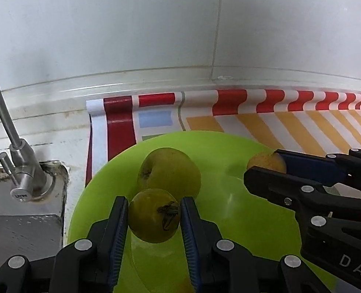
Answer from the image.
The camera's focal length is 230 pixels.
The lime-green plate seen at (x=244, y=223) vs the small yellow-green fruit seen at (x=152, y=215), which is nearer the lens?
the small yellow-green fruit
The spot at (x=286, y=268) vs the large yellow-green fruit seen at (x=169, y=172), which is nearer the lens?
the spot at (x=286, y=268)
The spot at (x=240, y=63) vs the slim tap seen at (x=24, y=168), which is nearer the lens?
the slim tap seen at (x=24, y=168)
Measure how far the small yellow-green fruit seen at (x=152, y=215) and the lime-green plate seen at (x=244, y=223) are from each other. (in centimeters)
about 10.6 cm
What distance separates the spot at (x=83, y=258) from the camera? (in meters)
about 0.068 m
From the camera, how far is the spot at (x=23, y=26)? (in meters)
about 0.171 m
